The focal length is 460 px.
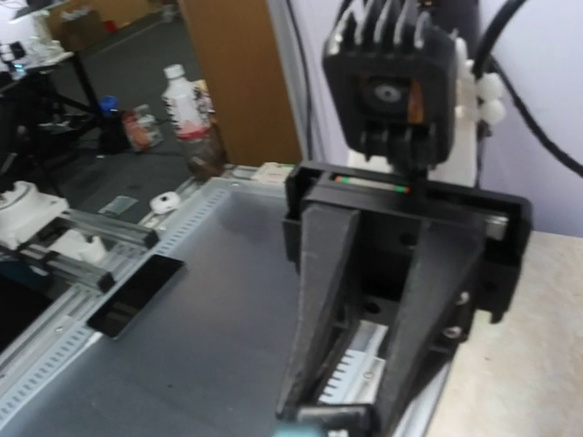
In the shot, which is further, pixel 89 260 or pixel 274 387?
pixel 89 260

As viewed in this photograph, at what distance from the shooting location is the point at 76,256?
783mm

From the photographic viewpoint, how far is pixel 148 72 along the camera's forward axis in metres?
4.607

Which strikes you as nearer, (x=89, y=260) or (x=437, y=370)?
(x=437, y=370)

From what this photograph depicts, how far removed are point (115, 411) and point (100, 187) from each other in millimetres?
2626

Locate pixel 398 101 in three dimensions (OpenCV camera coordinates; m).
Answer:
(0.031, -0.033, 0.125)

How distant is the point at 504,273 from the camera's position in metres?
0.171

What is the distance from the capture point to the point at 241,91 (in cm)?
152.5

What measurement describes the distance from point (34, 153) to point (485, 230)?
3317 millimetres

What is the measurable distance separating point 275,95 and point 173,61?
369.3 cm

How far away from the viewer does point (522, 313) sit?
497 mm

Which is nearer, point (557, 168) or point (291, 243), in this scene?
point (291, 243)

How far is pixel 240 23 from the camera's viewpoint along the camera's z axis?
134.7 centimetres

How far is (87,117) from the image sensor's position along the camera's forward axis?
11.205 ft

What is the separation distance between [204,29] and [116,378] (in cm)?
120.9

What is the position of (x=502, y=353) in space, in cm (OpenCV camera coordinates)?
(23.2, 14.5, 46.3)

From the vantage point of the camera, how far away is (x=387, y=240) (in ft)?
0.571

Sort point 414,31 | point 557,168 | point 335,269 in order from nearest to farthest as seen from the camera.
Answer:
1. point 414,31
2. point 335,269
3. point 557,168

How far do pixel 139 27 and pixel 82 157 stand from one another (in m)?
3.755

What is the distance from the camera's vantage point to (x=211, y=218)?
797 millimetres

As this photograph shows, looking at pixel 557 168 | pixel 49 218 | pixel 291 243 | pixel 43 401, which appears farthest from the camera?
pixel 49 218

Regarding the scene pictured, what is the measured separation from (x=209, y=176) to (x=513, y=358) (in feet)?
2.147

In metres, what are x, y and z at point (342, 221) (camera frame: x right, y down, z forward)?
(0.020, 0.001, 0.168)
